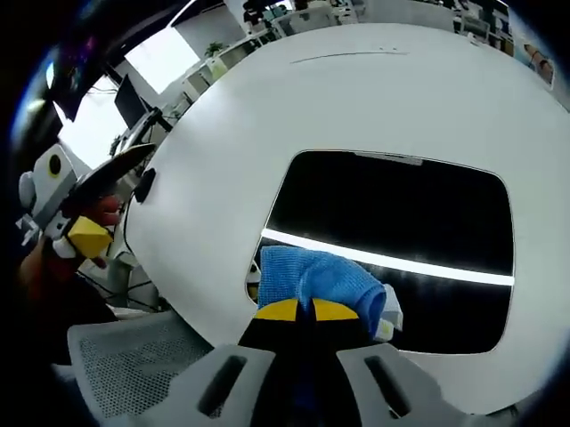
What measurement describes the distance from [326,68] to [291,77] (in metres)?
0.078

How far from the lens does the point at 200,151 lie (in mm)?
318

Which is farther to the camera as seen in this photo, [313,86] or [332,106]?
[313,86]

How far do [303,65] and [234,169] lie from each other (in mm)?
335

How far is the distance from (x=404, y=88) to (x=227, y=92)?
48.8 centimetres

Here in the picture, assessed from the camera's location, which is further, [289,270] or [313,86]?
[313,86]

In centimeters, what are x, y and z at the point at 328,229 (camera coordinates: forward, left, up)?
(15.1, -2.7, -1.0)

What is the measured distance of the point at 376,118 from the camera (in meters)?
0.186

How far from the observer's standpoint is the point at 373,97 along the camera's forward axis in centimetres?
20.5

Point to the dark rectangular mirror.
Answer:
(402, 213)

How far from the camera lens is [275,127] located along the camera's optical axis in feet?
0.813

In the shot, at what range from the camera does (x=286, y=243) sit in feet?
0.527

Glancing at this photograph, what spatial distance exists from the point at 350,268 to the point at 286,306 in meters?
0.046

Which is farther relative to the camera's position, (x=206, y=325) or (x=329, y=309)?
(x=206, y=325)

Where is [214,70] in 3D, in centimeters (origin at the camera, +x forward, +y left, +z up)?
(268.6, 164.3, 297.8)

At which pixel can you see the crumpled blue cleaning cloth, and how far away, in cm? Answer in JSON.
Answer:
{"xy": [320, 279], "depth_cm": 11.0}

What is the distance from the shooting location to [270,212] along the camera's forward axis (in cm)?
18.2

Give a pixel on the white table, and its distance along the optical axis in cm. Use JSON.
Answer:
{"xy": [223, 142], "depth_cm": 29.2}

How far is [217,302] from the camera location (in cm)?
16.5

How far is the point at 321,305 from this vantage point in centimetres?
9.8
